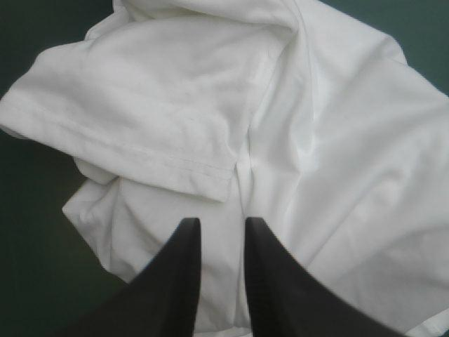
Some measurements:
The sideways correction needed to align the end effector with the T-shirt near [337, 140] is 7.9cm right.
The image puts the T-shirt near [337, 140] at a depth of 23.9cm.
